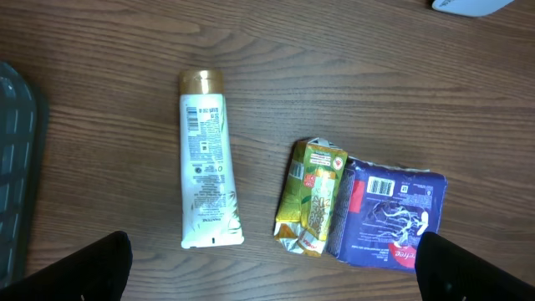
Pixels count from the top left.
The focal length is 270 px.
In the left-right direction, the purple Carefree pack at (390, 196) is displaced from the claw by one hundred forty-four millimetres right.
Counting only the direction the gripper points, the purple Carefree pack at (390, 196) is ahead of the jaw tips by one hundred ninety millimetres.
